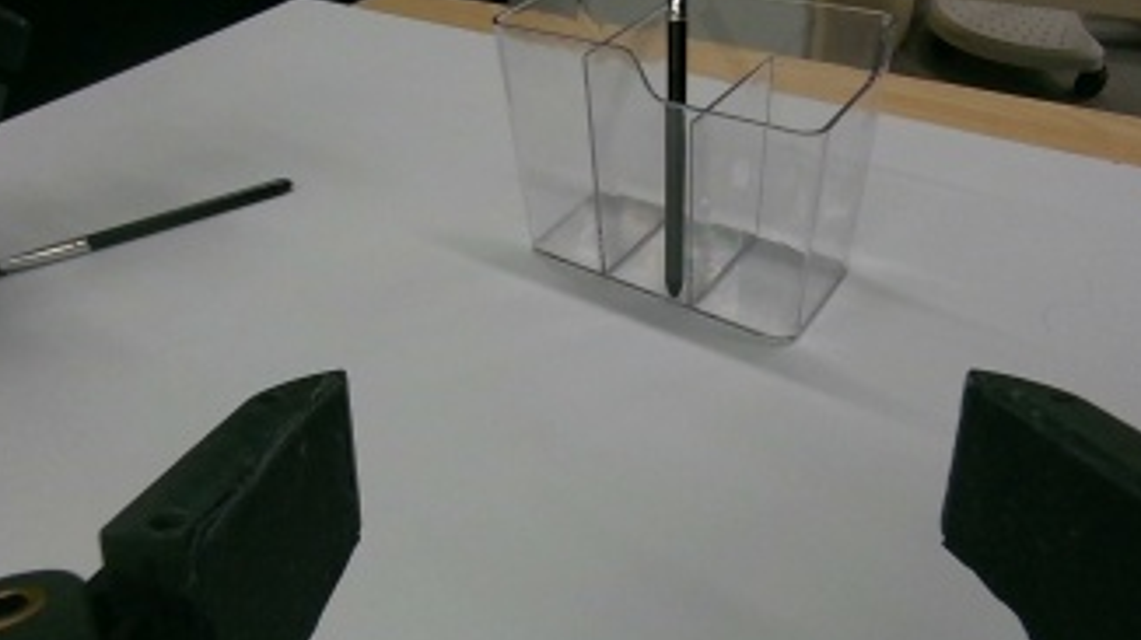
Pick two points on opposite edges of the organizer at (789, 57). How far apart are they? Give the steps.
Real size: about 13.3 cm
Edge pixels: (511, 127), (863, 181)
Size in pixels = sqrt((863 - 511)^2 + (181 - 127)^2) = 356 px
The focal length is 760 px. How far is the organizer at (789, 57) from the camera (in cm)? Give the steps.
Distance = focal length * real size / size in pixels = 760 * 13.3 / 356 = 28.4 cm
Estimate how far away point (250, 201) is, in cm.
39.1
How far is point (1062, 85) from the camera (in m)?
1.625
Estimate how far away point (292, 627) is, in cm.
8.0
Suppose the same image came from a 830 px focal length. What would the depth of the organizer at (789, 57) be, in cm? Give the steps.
Distance = focal length * real size / size in pixels = 830 * 13.3 / 356 = 31.0 cm
